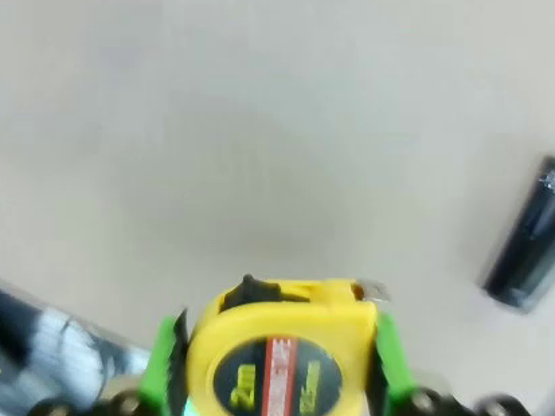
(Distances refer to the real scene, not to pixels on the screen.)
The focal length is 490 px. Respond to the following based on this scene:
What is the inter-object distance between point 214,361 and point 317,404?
0.111 ft

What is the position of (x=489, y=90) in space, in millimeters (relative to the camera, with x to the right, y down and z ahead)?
(151, -82, 316)

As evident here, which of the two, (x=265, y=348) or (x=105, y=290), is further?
(x=105, y=290)

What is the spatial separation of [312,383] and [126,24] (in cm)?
24.8

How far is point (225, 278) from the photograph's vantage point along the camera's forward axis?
0.344 metres

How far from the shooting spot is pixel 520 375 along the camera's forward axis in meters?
0.398

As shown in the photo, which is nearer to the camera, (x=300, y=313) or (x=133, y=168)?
(x=300, y=313)

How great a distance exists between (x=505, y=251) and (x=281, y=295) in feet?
0.890

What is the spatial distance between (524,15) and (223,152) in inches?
9.33

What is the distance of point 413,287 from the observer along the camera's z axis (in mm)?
358

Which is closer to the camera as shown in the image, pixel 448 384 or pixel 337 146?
pixel 337 146

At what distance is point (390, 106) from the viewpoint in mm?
315

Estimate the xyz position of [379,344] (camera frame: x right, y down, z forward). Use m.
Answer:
(0.029, 0.039, 0.133)

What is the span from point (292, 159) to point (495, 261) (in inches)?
7.18

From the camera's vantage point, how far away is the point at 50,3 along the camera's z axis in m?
0.277

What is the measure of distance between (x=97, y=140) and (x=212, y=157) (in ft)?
0.259

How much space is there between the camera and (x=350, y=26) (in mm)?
296

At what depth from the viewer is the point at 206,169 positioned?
0.319 m

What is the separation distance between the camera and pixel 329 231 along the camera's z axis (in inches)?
13.34

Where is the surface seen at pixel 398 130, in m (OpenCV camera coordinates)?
(0.082, -0.052, 0.320)

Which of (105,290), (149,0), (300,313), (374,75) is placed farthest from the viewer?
(105,290)

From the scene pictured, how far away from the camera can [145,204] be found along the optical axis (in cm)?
32.4

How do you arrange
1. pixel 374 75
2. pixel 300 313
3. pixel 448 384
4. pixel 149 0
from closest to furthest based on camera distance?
pixel 300 313 < pixel 149 0 < pixel 374 75 < pixel 448 384
